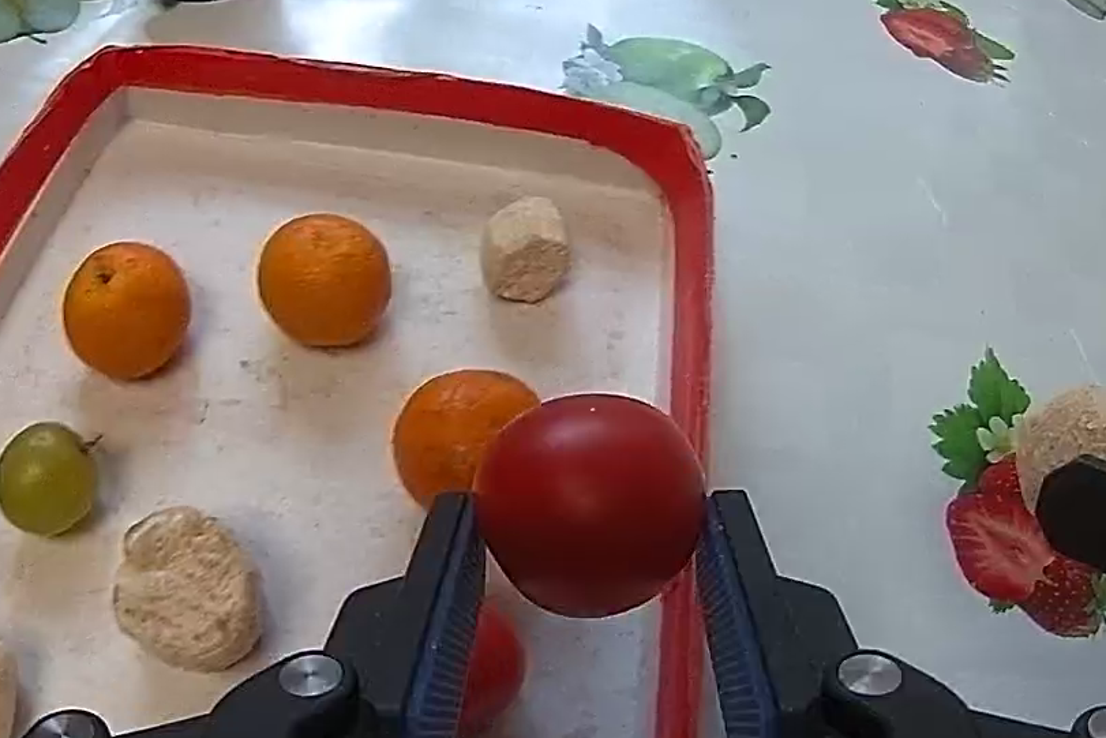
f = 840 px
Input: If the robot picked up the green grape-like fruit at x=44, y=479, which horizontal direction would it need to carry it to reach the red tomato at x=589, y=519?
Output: right
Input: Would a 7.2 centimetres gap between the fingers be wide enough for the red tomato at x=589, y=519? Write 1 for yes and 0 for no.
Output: 1
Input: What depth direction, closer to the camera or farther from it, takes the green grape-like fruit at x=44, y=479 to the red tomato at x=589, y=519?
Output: closer
